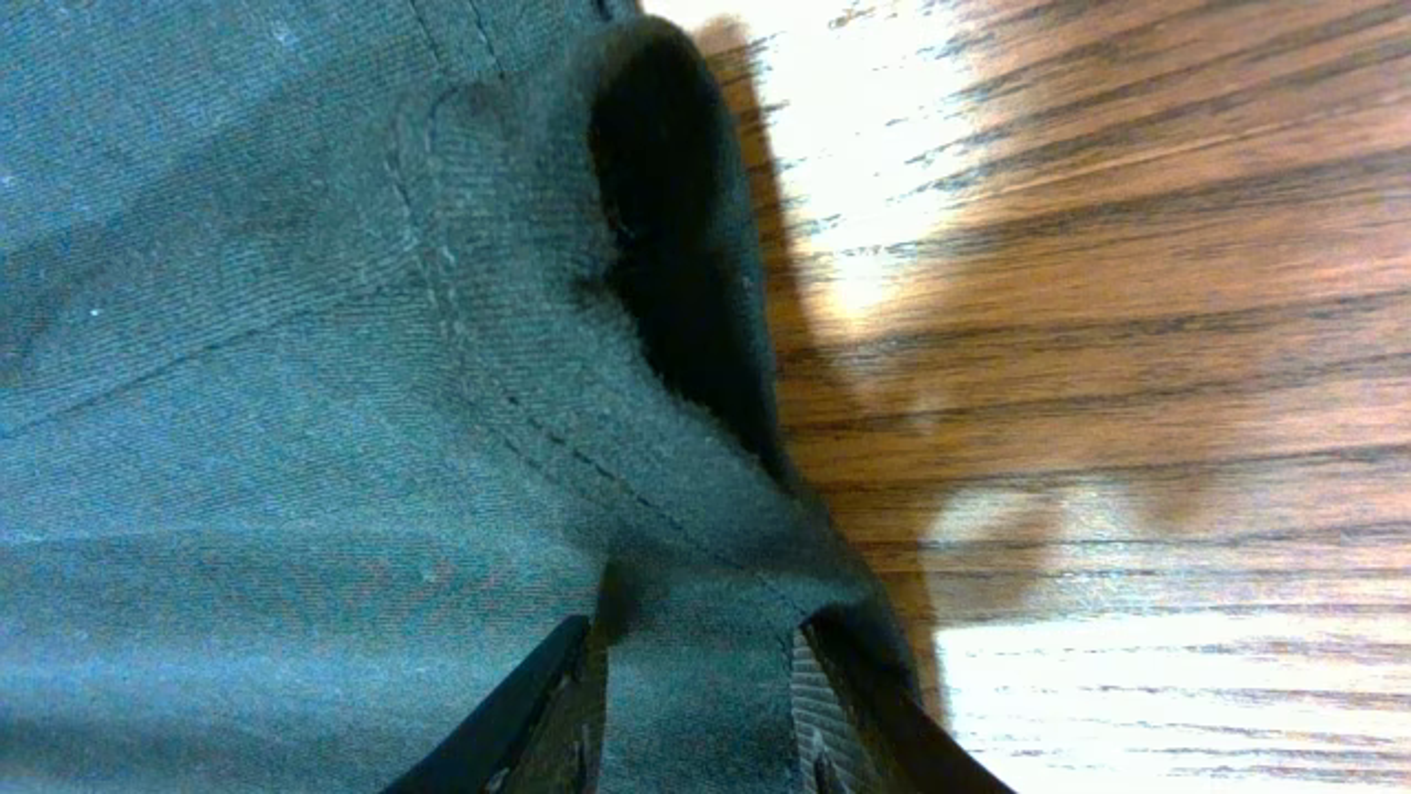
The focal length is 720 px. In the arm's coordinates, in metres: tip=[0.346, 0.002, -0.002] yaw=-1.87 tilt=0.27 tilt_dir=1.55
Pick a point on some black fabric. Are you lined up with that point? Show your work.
Black fabric: pixel (380, 228)
Where the gripper would land: (702, 641)
Error right in the picture: about -0.037 m
Error up in the picture: about 0.055 m
Picture right, in the arm's axes = (cos(yaw), sin(yaw)) = (cos(-1.87), sin(-1.87)) = (-0.295, -0.956)
Picture up, in the arm's axes = (-sin(yaw), cos(yaw)) = (0.956, -0.295)
Move = error right * picture right + error up * picture up = -0.037 * (-0.295, -0.956) + 0.055 * (0.956, -0.295) = (0.063, 0.019) m
Target = tip + move = (0.346, 0.002) + (0.063, 0.019) = (0.409, 0.021) m
Length of the move = sqrt(0.063^2 + 0.019^2) = 0.066 m
Lined up (within 0.02 m)? 0.066 >= 0.02, so no
